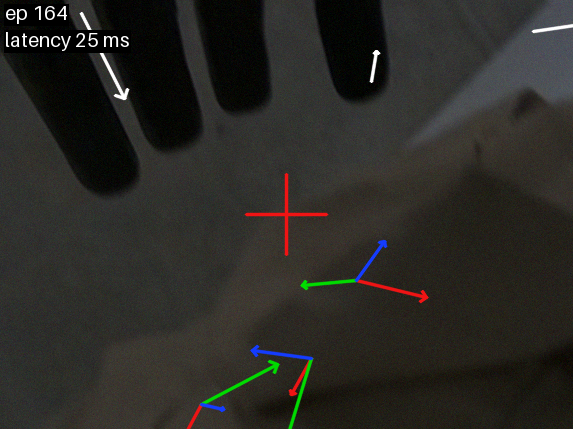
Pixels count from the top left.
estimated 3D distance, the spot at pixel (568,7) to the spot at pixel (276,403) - 0.415 metres.
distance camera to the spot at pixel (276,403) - 0.187 metres.
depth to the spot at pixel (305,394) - 0.182 metres.
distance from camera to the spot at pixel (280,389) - 0.184 metres.
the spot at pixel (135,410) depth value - 0.336 metres.
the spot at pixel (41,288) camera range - 0.452 metres.
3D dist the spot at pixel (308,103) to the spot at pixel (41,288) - 0.219 metres.
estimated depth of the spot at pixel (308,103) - 0.506 metres.
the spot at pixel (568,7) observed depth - 0.491 metres.
